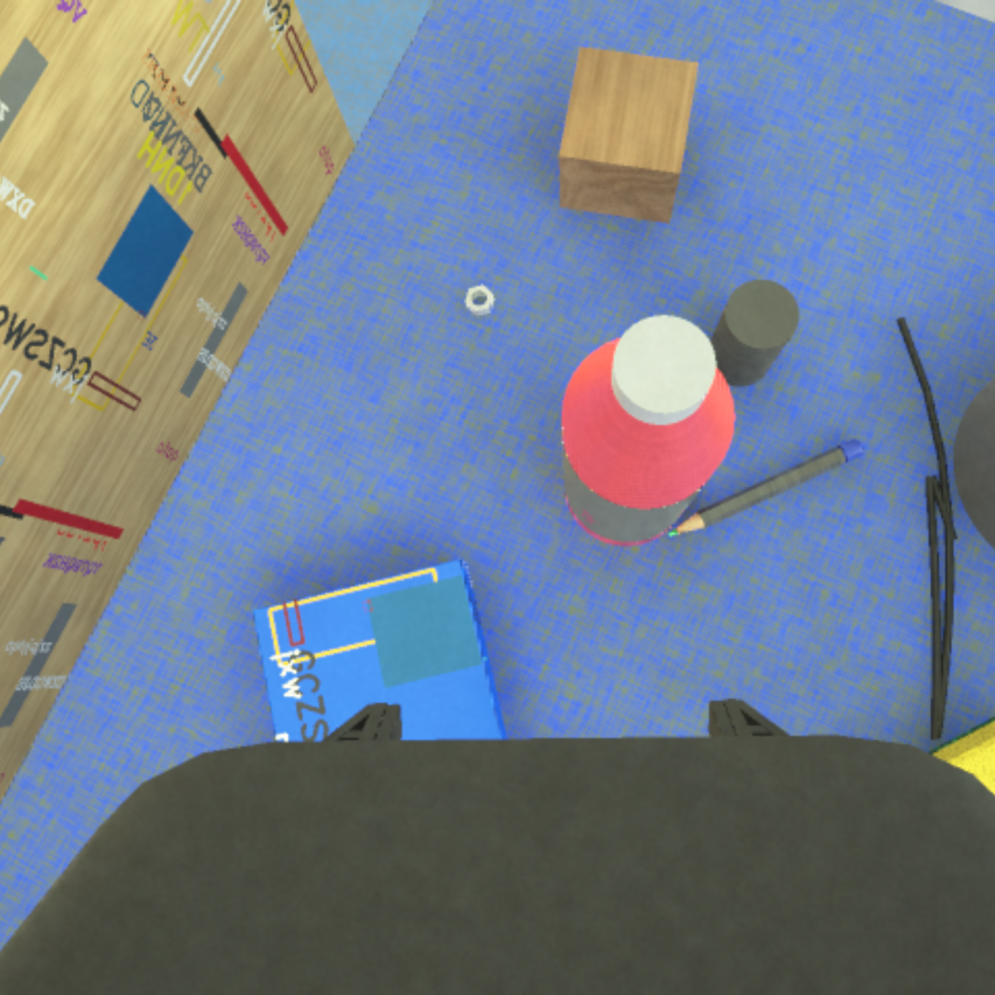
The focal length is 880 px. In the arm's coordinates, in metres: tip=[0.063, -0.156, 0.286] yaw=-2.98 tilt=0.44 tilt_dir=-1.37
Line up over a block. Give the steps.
Block: at (624, 133)
Going straight down, the gripper lands at: (564, 679)
Gap right in the picture ≈ 0.033 m
Gap up in the picture ≈ 0.255 m
Picture right, in the arm's axes = (cos(yaw), sin(yaw)) = (cos(-2.98), sin(-2.98)) = (-0.987, -0.161)
Picture up, in the arm's axes = (-sin(yaw), cos(yaw)) = (0.161, -0.987)
Move = gap right × picture right + gap up × picture up = 0.033 × (-0.987, -0.161) + 0.255 × (0.161, -0.987) = (0.008, -0.257) m
New position = tip + move = (0.063, -0.156) + (0.008, -0.257) = (0.071, -0.413) m
Length of the move = √(0.008² + (-0.257)²) = 0.257 m
Lined up already (within 0.02 m)? 0.257 ≥ 0.02, so no
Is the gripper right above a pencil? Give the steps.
Pencil: at (772, 486)
Going straight down, the gripper lands at: (564, 679)
Gap right in the picture ≈ 0.102 m
Gap up in the picture ≈ 0.091 m
Picture right, in the arm's axes = (cos(yaw), sin(yaw)) = (cos(-2.98), sin(-2.98)) = (-0.987, -0.161)
Picture up, in the arm's axes = (-sin(yaw), cos(yaw)) = (0.161, -0.987)
Move = gap right × picture right + gap up × picture up = 0.102 × (-0.987, -0.161) + 0.091 × (0.161, -0.987) = (-0.086, -0.106) m
New position = tip + move = (0.063, -0.156) + (-0.086, -0.106) = (-0.023, -0.262) m
Length of the move = √((-0.086)² + (-0.106)²) = 0.136 m
Lined up (within 0.02 m)? 0.136 ≥ 0.02, so no
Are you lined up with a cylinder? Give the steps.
Cylinder: at (753, 330)
Going straight down, the gripper lands at: (564, 679)
Gap right in the picture ≈ 0.087 m
Gap up in the picture ≈ 0.153 m
Picture right, in the arm's axes = (cos(yaw), sin(yaw)) = (cos(-2.98), sin(-2.98)) = (-0.987, -0.161)
Picture up, in the arm's axes = (-sin(yaw), cos(yaw)) = (0.161, -0.987)
Move = gap right × picture right + gap up × picture up = 0.087 × (-0.987, -0.161) + 0.153 × (0.161, -0.987) = (-0.061, -0.165) m
New position = tip + move = (0.063, -0.156) + (-0.061, -0.165) = (0.002, -0.321) m
Length of the move = √((-0.061)² + (-0.165)²) = 0.176 m
Lined up (within 0.02 m)? 0.176 ≥ 0.02, so no
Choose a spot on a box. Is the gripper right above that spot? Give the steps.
Box: at (382, 658)
Going straight down, the gripper lands at: (564, 679)
Gap right in the picture ≈ -0.082 m
Gap up in the picture ≈ 0.011 m
Picture right, in the arm's axes = (cos(yaw), sin(yaw)) = (cos(-2.98), sin(-2.98)) = (-0.987, -0.161)
Picture up, in the arm's axes = (-sin(yaw), cos(yaw)) = (0.161, -0.987)
Move = gap right × picture right + gap up × picture up = -0.082 × (-0.987, -0.161) + 0.011 × (0.161, -0.987) = (0.083, 0.002) m
New position = tip + move = (0.063, -0.156) + (0.083, 0.002) = (0.146, -0.154) m
Length of the move = √(0.083² + 0.002²) = 0.083 m
Lined up (within 0.02 m)? 0.083 ≥ 0.02, so no
